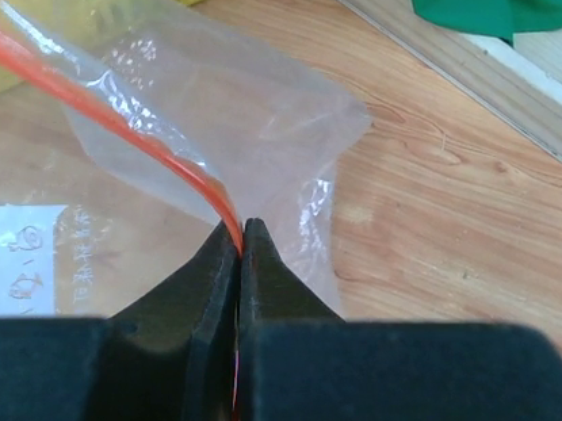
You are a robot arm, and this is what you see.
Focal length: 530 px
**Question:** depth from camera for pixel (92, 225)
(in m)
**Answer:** 0.36

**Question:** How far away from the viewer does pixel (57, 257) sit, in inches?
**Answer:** 14

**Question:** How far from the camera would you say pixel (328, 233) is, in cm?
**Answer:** 37

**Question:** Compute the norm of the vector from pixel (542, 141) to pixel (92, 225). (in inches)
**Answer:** 13

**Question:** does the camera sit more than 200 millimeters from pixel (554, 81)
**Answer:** Yes

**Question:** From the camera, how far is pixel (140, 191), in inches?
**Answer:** 14

